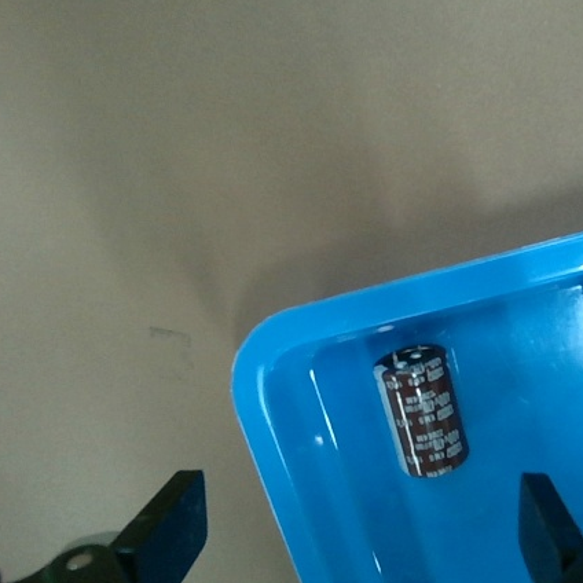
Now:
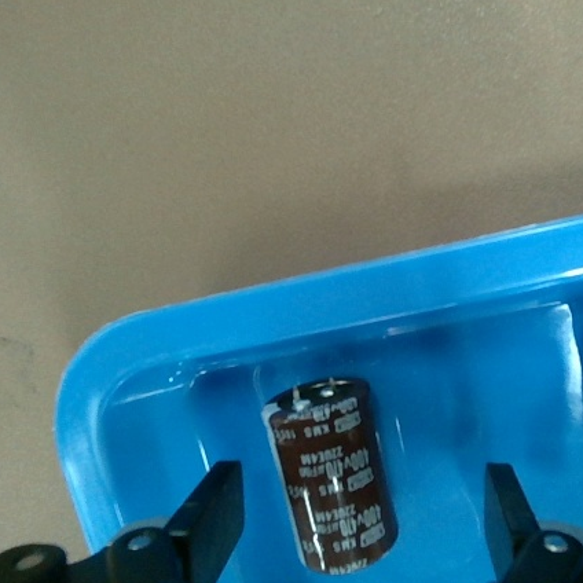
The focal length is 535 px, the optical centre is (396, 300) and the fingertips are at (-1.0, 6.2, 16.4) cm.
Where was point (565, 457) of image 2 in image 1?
out of view
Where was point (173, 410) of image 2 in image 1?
[304, 372]
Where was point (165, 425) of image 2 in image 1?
[300, 383]
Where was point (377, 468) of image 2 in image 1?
[455, 404]
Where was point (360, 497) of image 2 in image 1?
[446, 424]
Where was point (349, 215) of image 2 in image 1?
[422, 231]
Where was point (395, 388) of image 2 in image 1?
[461, 350]
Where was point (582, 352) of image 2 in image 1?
out of view
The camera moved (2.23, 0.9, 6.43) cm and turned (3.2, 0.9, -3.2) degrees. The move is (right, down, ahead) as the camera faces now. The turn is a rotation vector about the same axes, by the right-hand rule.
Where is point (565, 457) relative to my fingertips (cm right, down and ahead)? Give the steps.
Match in image 1: out of view, so can't triangulate
Estimated depth ≈ 15.8 cm
Right of the camera = (x − centre x) × depth ÷ focal length = (565 − 396) × 15.8 ÷ 535 = 5.0 cm
Down from the camera = (y − centre y) × depth ÷ focal length = (457 − 300) × 15.8 ÷ 535 = 4.6 cm
Offset = (right, down, depth) − fingertips = (5.0, 4.6, 15.8) − (-1.0, 6.2, 16.4) = (6.0, -1.6, -0.6) cm
Would the fingertips close on that exact spot? no
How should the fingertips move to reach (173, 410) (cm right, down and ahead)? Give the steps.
Match in image 1: (304, 372)
Lens distortion: small
Corrected for the turn = (304, 372) rotated by (-3.2, -0.9, 3.2) degrees = (290, 397)
Disparity in x = 290 − 173 = 117 px
Pixels from centre = 290 − 396 = -106 px
Depth = (focal length × move right − pixels from centre × move ahead) ÷ disparity = (535 × 2.23 − (-106) × 6.43) ÷ 117 = (1193.05 − (-681.58)) ÷ 117 = 1874.63 ÷ 117 = 16.0 cm
Right of the camera = (x − centre x) × depth ÷ focal length = (173 − 396) × 16.0 ÷ 535 = -6.7 cm
Down from the camera = (y − centre y) × depth ÷ focal length = (410 − 300) × 16.0 ÷ 535 = 3.3 cm
Offset = (right, down, depth) − fingertips = (-6.7, 3.3, 16.0) − (-1.0, 6.2, 16.4) = (-5.7, -2.9, -0.4) cm
Would the fingertips close on that exact spot? no
